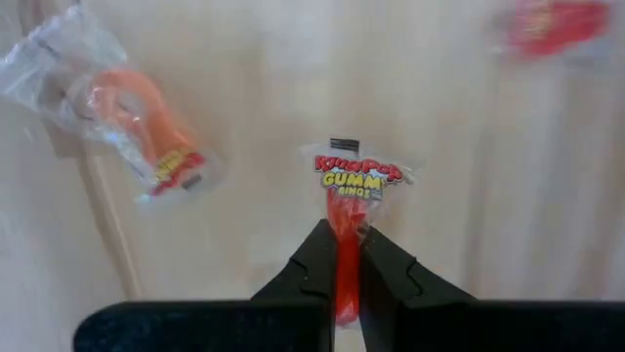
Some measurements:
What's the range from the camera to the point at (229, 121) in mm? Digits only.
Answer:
134
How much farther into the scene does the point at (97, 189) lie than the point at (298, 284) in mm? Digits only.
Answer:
67
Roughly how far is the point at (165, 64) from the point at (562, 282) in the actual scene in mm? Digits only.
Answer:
278
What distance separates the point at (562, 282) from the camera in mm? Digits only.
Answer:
220
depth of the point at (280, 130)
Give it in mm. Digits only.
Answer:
140
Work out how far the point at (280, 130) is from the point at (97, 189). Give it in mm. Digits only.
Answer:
80
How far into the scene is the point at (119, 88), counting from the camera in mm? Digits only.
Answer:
119
